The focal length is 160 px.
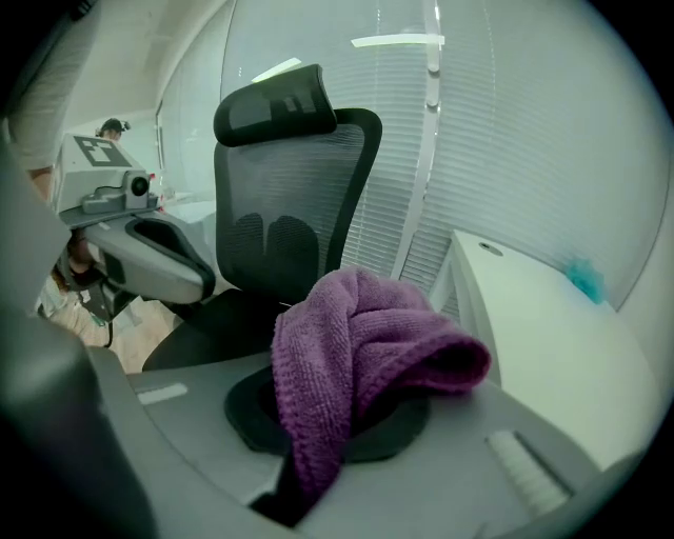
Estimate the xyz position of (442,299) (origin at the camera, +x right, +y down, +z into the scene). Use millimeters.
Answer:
(331, 104, 421)

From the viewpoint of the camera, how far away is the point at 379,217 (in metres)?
0.52

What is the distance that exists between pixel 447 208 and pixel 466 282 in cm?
28.0

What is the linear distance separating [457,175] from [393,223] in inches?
9.66

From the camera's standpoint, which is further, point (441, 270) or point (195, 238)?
point (195, 238)

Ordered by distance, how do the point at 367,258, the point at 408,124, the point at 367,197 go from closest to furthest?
the point at 408,124, the point at 367,197, the point at 367,258

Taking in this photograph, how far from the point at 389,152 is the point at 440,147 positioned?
151mm

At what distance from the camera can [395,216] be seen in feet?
1.60

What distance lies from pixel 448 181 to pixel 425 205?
0.10m

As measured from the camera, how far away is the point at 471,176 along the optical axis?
0.32 metres

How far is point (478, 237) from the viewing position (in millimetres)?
361

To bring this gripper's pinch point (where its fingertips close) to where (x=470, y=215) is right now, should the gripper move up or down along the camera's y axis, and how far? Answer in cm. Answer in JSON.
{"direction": "up", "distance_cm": 19.9}

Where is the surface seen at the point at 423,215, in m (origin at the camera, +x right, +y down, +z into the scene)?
(0.279, -0.154, 0.440)

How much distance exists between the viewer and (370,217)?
536 millimetres

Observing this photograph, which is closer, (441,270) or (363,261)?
(441,270)

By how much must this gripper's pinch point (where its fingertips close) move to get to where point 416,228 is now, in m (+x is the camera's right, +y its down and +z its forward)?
(0.271, -0.168, 0.359)

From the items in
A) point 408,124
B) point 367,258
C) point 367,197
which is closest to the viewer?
point 408,124

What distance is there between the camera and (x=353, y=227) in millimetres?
589

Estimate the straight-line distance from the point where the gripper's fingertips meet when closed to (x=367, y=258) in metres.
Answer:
0.53

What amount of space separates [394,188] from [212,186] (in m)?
1.32

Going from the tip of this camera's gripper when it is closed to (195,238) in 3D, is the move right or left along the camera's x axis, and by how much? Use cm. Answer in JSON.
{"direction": "left", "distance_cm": 59.3}

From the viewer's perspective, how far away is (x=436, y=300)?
434mm

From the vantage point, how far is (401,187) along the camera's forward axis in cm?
43.8

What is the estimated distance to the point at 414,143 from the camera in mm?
359

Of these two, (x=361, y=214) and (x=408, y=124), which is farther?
(x=361, y=214)

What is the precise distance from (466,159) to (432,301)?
42.7 centimetres

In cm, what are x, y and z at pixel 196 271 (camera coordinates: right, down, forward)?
(-9.2, 0.4, 8.7)
